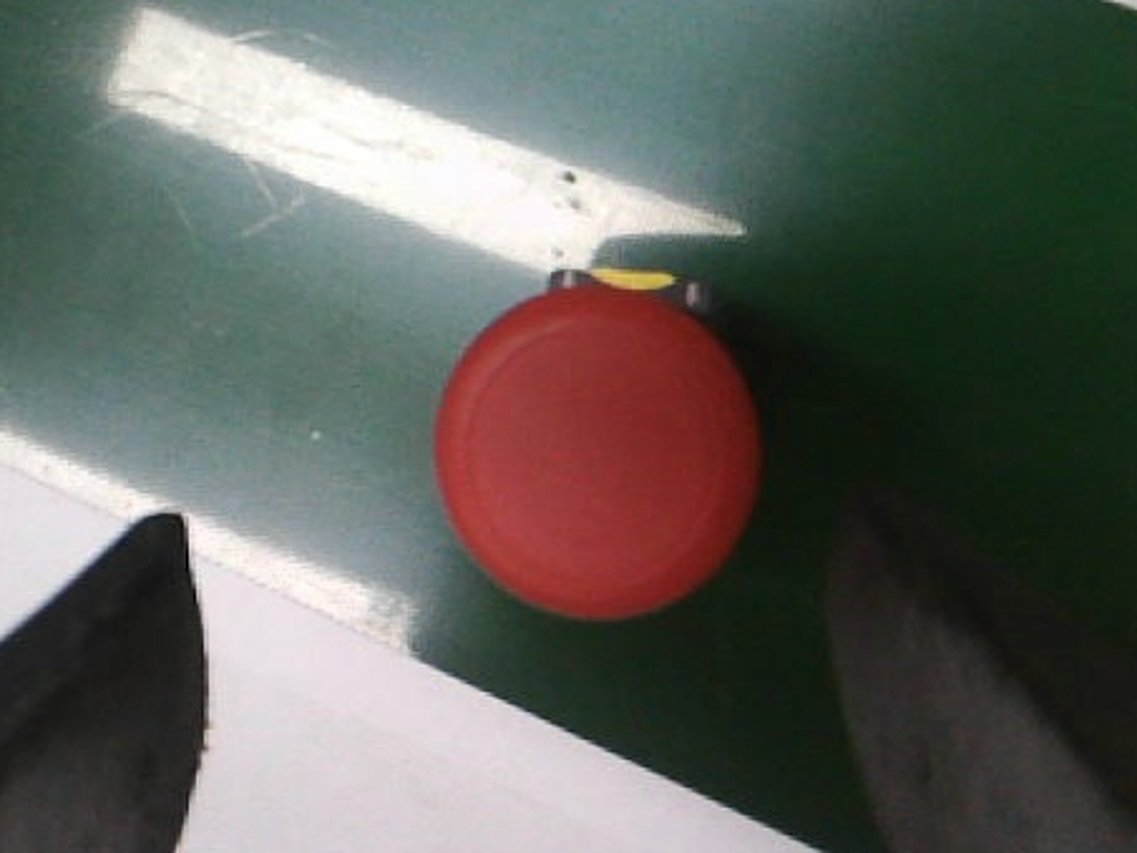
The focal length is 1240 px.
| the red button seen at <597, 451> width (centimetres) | 4 |
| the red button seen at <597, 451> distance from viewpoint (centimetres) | 15 |
